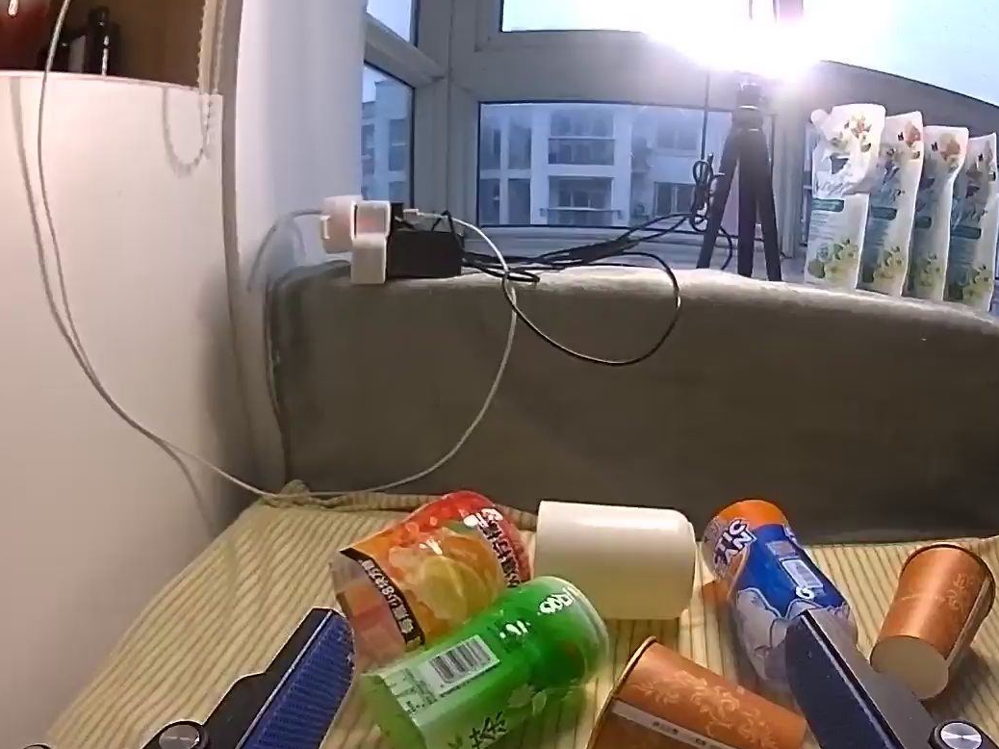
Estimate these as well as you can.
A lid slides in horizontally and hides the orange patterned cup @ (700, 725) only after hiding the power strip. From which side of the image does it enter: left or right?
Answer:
Left
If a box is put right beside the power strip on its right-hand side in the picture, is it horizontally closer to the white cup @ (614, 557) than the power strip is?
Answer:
Yes
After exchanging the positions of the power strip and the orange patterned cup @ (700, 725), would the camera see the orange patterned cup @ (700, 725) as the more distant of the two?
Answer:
Yes
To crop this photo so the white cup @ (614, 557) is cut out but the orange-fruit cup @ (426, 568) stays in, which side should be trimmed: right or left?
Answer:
Right
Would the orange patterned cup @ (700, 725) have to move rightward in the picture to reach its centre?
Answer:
No
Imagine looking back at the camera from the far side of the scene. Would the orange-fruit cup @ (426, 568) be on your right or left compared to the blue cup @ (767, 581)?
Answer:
Right
